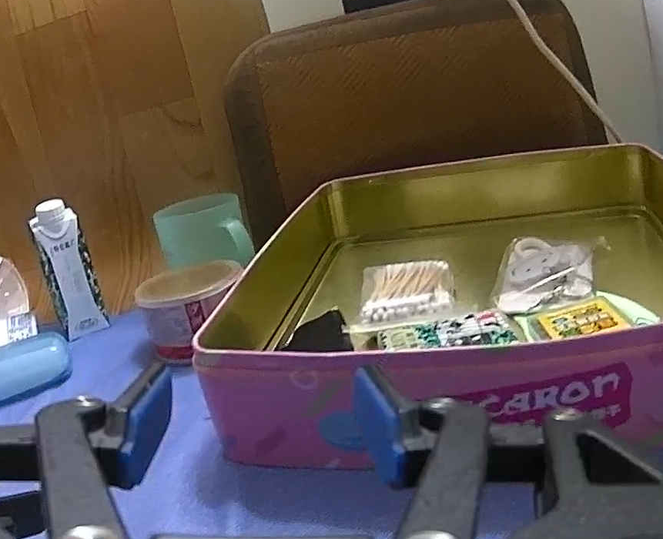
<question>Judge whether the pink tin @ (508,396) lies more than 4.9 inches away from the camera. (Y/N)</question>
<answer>Y</answer>
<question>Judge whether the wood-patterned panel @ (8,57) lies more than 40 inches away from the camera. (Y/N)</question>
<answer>N</answer>
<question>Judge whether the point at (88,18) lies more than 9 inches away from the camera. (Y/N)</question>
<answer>Y</answer>
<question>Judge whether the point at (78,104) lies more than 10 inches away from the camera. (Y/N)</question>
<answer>Y</answer>
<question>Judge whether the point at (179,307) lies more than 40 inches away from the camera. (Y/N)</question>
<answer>N</answer>
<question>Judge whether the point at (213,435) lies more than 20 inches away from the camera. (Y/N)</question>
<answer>N</answer>
